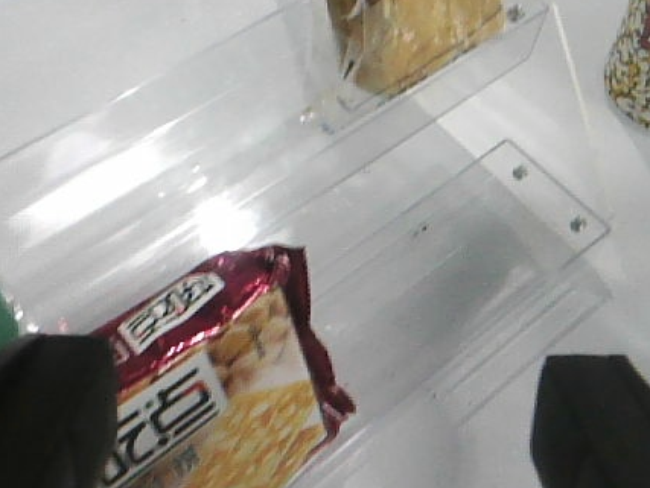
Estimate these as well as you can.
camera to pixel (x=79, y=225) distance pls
0.432 m.
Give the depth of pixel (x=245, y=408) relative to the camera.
0.293 m.
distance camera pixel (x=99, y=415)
0.100 m.
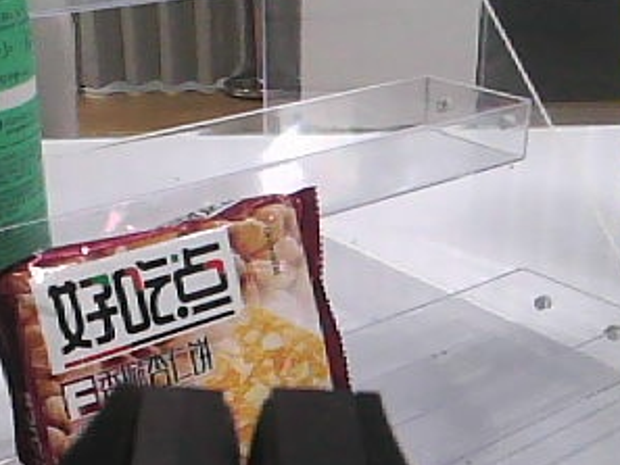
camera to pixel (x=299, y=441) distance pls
0.102 m.
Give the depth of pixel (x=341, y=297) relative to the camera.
0.619 m.
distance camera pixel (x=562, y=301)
0.608 m.
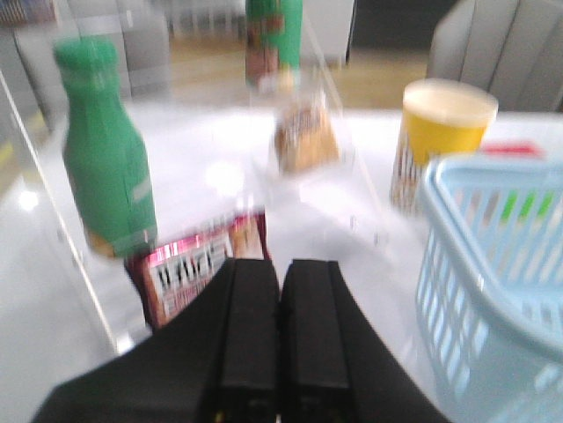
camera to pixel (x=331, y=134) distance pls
0.539 m.
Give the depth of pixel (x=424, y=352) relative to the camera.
0.465 m.
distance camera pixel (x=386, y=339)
0.475 m.
